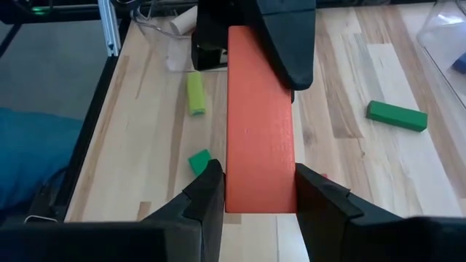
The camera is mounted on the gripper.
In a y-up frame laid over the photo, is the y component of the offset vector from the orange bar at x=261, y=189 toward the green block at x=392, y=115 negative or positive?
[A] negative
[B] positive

[B]

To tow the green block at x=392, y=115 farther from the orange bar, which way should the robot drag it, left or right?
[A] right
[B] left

[A]

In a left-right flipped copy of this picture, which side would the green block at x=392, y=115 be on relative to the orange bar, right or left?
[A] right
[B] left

[B]

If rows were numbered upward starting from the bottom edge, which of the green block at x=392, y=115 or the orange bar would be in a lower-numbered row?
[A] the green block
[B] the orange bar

[B]

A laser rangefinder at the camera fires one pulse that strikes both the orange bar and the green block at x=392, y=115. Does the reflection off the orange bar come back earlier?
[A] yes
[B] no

[A]

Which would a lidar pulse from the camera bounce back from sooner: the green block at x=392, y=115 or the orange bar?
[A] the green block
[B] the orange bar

[B]

